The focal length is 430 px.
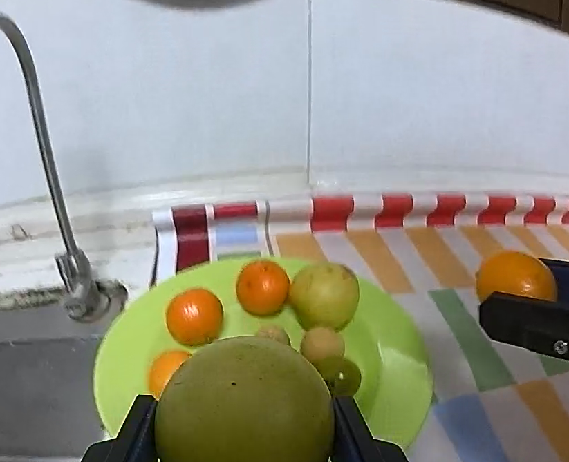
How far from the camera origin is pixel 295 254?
0.403 m

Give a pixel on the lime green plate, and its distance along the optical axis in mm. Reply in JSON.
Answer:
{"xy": [394, 373], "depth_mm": 257}

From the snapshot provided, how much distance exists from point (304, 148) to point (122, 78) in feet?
0.610

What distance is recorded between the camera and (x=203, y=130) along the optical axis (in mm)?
389

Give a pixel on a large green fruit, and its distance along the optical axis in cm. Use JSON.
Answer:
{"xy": [245, 427], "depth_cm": 8.9}

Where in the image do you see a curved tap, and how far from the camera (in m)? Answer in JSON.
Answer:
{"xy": [45, 155], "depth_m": 0.275}

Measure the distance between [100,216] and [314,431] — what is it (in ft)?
1.180

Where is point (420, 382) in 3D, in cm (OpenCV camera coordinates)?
(8.7, 9.2, 24.4)

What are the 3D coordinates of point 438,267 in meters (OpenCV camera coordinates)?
(0.148, 0.031, 0.390)

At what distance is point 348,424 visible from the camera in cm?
10.0

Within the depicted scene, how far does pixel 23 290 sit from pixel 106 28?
259mm

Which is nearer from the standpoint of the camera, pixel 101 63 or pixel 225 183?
pixel 101 63

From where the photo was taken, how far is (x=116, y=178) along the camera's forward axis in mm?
394

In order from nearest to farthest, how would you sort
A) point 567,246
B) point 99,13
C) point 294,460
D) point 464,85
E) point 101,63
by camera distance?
1. point 294,460
2. point 99,13
3. point 101,63
4. point 464,85
5. point 567,246

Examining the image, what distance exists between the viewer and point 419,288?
1.178ft

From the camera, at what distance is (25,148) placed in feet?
1.172

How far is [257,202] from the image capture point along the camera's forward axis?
407mm

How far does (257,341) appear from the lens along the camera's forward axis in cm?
10.9

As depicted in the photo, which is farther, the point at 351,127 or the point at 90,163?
the point at 351,127

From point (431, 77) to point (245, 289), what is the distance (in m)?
0.286
